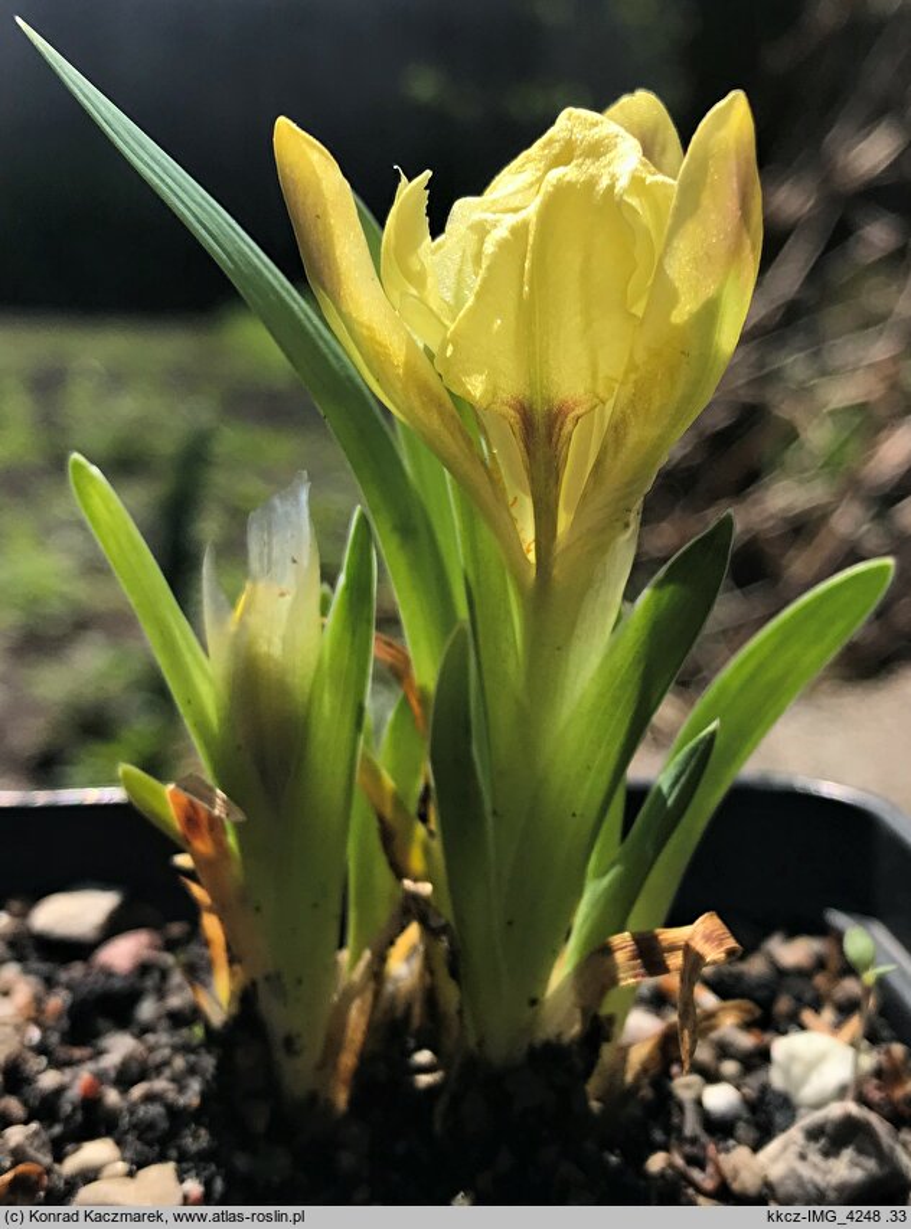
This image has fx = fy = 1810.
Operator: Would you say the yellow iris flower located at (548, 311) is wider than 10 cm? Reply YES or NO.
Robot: NO
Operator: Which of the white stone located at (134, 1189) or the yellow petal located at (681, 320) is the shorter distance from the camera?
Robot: the yellow petal
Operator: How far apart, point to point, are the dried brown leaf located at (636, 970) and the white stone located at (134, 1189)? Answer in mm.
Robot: 59 mm
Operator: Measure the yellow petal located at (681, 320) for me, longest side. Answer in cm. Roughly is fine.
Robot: 4 cm
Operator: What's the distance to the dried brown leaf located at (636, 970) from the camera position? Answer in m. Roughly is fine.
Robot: 0.18 m
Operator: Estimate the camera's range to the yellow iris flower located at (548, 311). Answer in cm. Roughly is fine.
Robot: 16 cm
